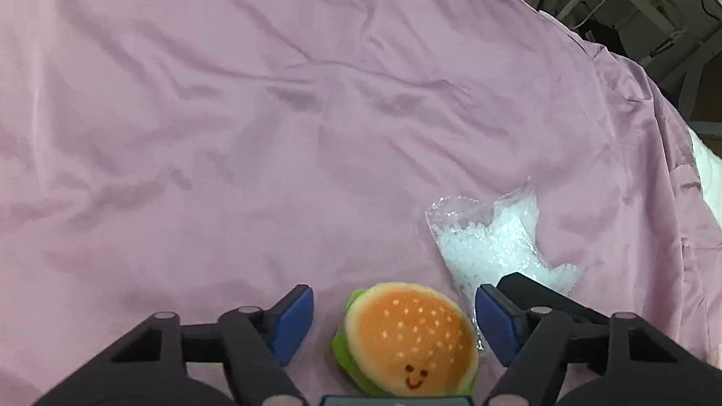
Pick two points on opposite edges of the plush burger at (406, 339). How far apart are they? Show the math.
Actual size ≈ 5.3 cm
Opposite edges: (332, 339), (475, 339)
Size in the image = 475 - 332 = 143 px
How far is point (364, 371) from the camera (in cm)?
12.2
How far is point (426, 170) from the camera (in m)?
0.223
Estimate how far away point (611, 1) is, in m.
0.813
